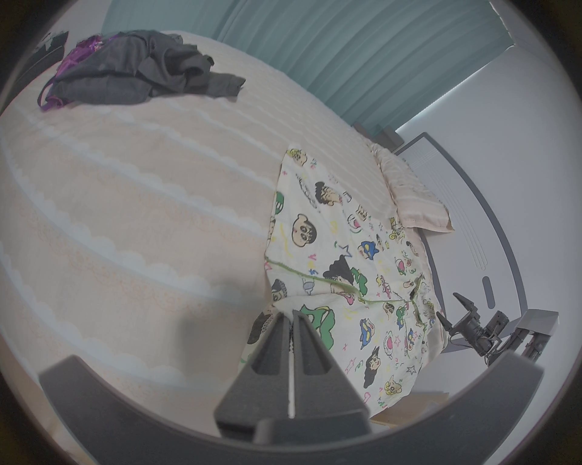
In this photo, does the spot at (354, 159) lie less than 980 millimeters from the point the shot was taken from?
yes

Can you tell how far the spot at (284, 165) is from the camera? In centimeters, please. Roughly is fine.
23 centimeters

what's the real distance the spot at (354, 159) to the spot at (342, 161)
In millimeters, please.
147 millimeters

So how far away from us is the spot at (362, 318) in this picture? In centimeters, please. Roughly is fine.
18 centimeters

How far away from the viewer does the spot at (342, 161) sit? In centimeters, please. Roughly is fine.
44 centimeters

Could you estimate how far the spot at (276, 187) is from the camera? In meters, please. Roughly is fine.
0.22 meters

